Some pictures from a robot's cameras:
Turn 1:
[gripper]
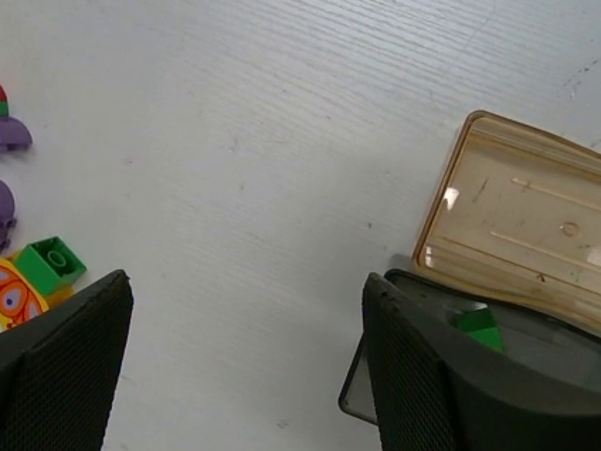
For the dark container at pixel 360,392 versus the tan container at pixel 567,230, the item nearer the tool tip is the dark container.
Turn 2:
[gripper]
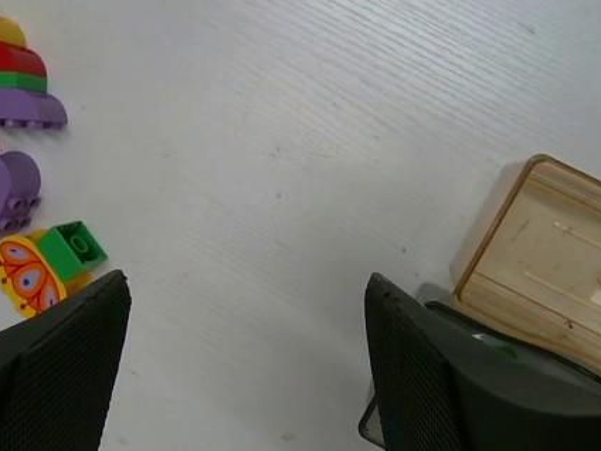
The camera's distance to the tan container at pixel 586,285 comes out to 30.9cm.
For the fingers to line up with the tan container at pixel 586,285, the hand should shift 18.4cm right.
